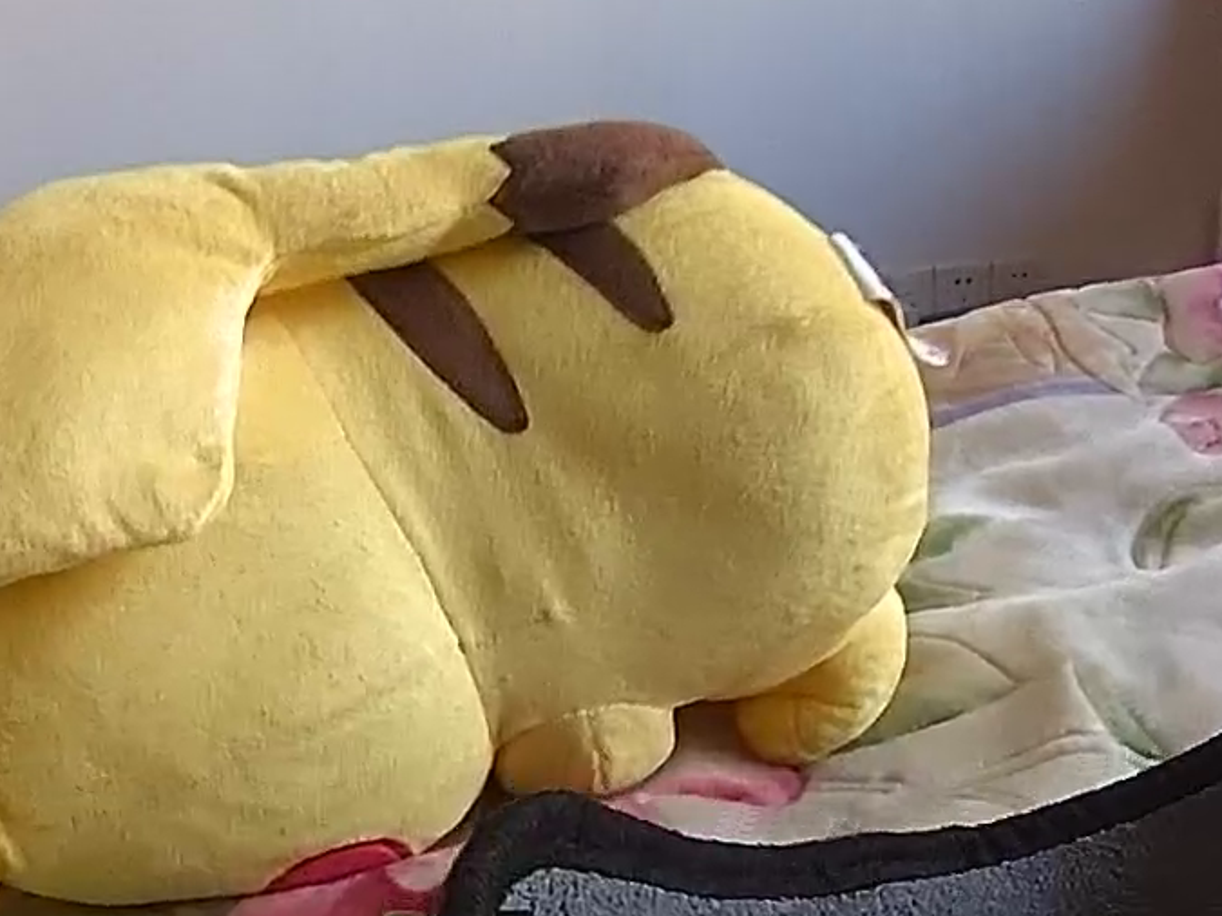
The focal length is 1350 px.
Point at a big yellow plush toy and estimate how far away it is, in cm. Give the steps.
Position in the image: (259, 511)
Edge pixels: (36, 195), (266, 881)
Size in the image = √((266 − 36)² + (881 − 195)²) = 724 px
Real size ≈ 21.7 cm
Depth = focal length × real size / size in the image = 1350 × 21.7 / 724 = 40.5 cm
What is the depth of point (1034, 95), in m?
1.40
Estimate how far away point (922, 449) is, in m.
0.44
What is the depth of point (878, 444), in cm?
42.1
